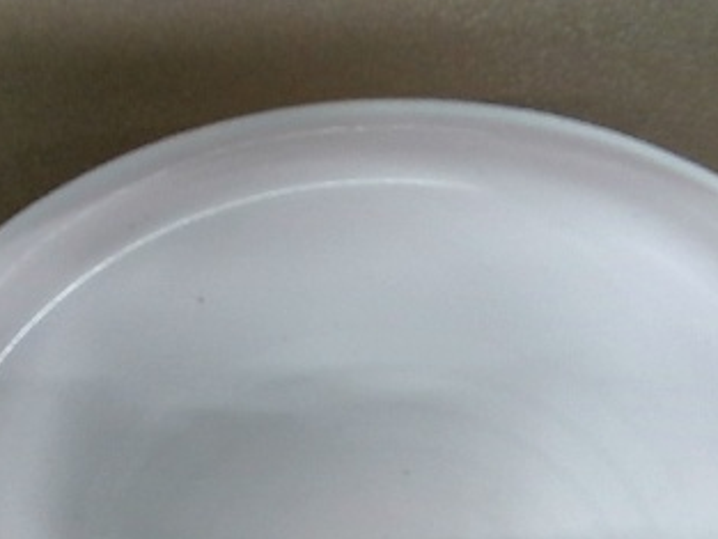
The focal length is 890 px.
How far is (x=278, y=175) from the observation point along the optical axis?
4.99 inches

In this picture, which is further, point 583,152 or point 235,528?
point 235,528

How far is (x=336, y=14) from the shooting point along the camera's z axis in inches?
5.06

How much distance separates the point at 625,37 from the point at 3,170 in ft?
0.30

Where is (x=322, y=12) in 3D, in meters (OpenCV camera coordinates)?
(-0.005, -0.036, 0.129)

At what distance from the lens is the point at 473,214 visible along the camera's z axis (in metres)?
0.13

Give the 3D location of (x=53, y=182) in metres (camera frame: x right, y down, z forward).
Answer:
(-0.046, -0.013, 0.134)

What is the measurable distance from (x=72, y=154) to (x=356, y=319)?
1.94 inches

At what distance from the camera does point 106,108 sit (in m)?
0.13

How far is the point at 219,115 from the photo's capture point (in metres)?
0.13

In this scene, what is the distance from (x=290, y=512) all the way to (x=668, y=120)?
0.275 ft

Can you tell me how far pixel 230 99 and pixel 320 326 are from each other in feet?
0.12

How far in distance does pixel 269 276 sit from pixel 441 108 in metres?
0.04

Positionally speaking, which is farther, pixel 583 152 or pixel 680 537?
pixel 680 537

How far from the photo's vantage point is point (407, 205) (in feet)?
0.42

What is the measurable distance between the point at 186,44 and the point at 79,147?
0.88 inches

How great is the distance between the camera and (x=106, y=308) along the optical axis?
0.436 feet

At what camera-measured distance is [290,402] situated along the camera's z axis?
5.47 inches

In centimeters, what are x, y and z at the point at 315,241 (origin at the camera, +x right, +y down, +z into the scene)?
(-0.7, -0.4, 13.1)

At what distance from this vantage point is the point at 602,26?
130 mm
